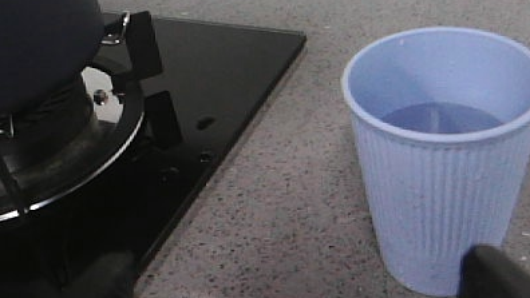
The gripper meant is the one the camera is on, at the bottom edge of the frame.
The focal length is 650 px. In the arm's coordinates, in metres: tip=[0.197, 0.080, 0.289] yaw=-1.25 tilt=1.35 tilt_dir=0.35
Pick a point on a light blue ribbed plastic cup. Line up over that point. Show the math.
Light blue ribbed plastic cup: at (447, 102)
Spot straight below the gripper: below the image
Error right in the image ≈ 0.061 m
Error up in the image ≈ 0.182 m
Image right, in the arm's axes = (cos(yaw), sin(yaw)) = (cos(-1.25), sin(-1.25)) = (0.315, -0.949)
Image up, in the arm's axes = (-sin(yaw), cos(yaw)) = (0.949, 0.315)
Move = error right × image right + error up × image up = 0.061 × (0.315, -0.949) + 0.182 × (0.949, 0.315) = (0.192, -0.001) m
Goal = tip + move = (0.197, 0.080) + (0.192, -0.001) = (0.389, 0.079) m
Length of the move = √(0.192² + (-0.001)²) = 0.192 m
Lined up already (within 0.02 m)? 0.192 ≥ 0.02, so no
